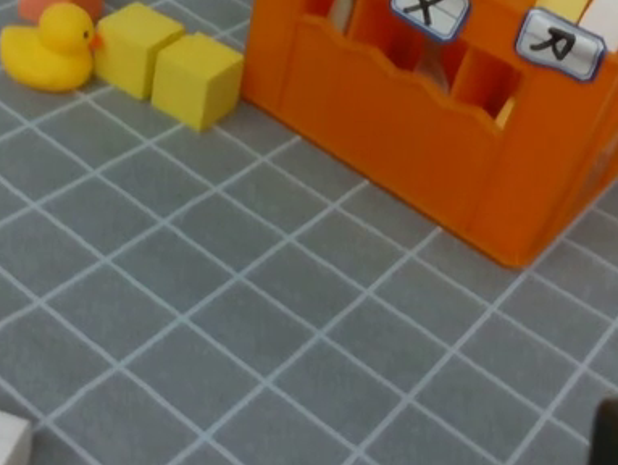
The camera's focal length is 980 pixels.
<question>Tell me how far into the scene the holder located at (389,112) sits, measured from the camera.
a: 0.321 m
b: 0.476 m</question>
<answer>b</answer>
<question>In terms of distance from the camera, does the surface at (297,427) exceed the surface at (328,4)?
a: Yes
b: No</question>
<answer>b</answer>
<question>Let me check the distance from the surface at (418,351) to the holder located at (389,112).
a: 0.411 m
b: 0.119 m
c: 0.221 m
d: 0.064 m</question>
<answer>b</answer>
<question>what is distance of the surface at (552,163) to the camera
a: 0.235 m
b: 0.436 m</question>
<answer>b</answer>
<question>Depth-wise, the surface at (189,196) or the surface at (66,354): which comes first?
a: the surface at (189,196)
b: the surface at (66,354)</question>
<answer>b</answer>
<question>Guess how far the surface at (547,213) is from the lens.
a: 0.456 m
b: 0.994 m</question>
<answer>a</answer>
